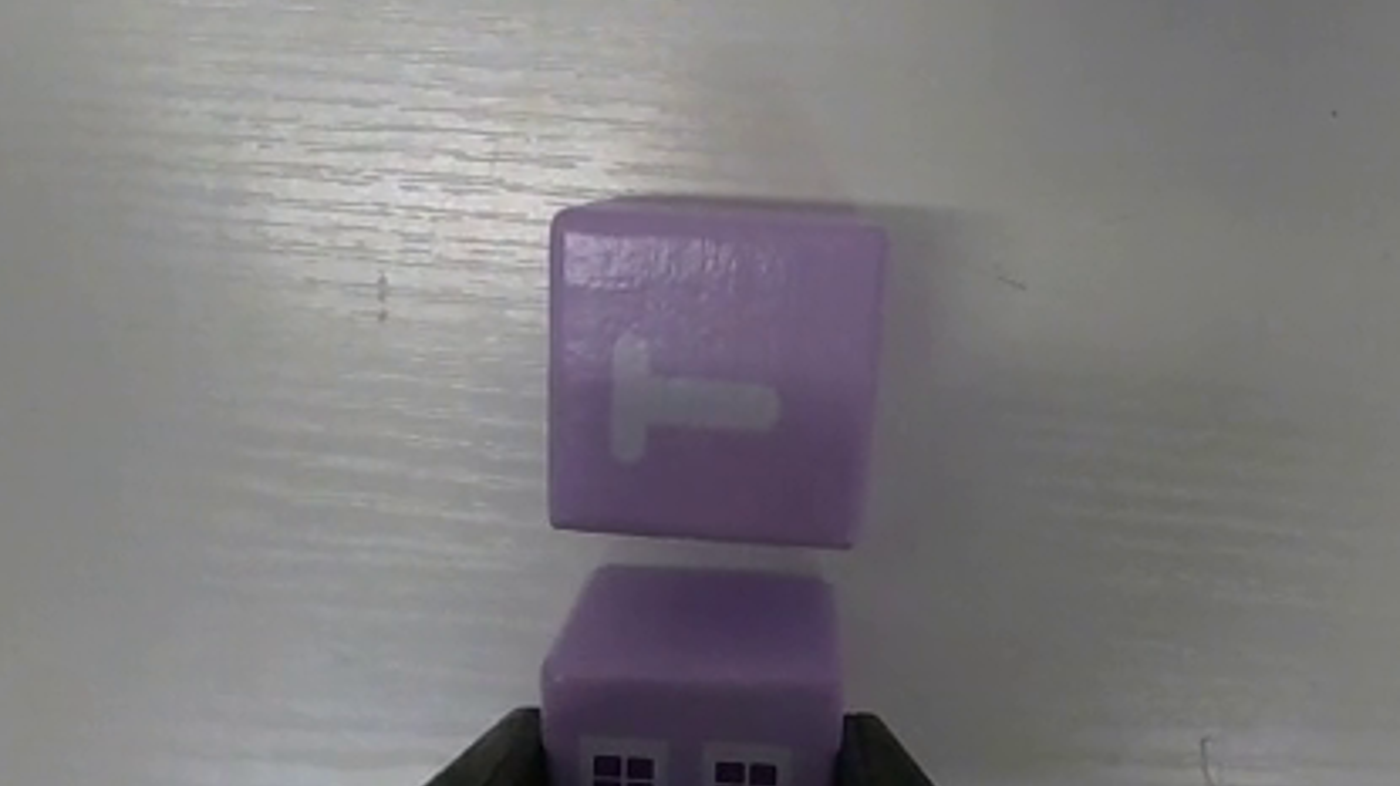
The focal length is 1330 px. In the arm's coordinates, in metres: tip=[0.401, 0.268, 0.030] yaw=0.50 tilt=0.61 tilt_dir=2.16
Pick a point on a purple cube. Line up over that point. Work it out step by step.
Purple cube: pixel (689, 683)
Spot straight below the gripper: (693, 743)
Offset right in the image ≈ 0.002 m
Offset up in the image ≈ 0.015 m
Image right, in the arm's axes = (cos(yaw), sin(yaw)) = (cos(0.50), sin(0.50)) = (0.878, 0.479)
Image up, in the arm's axes = (-sin(yaw), cos(yaw)) = (-0.479, 0.878)
Move = offset right × image right + offset up × image up = 0.002 × (0.878, 0.479) + 0.015 × (-0.479, 0.878) = (-0.005, 0.014) m
New position = tip + move = (0.401, 0.268) + (-0.005, 0.014) = (0.396, 0.282) m
Distance to move = √((-0.005)² + 0.014²) = 0.015 m
Already lined up (within 0.02 m)? 0.015 < 0.02, so yes
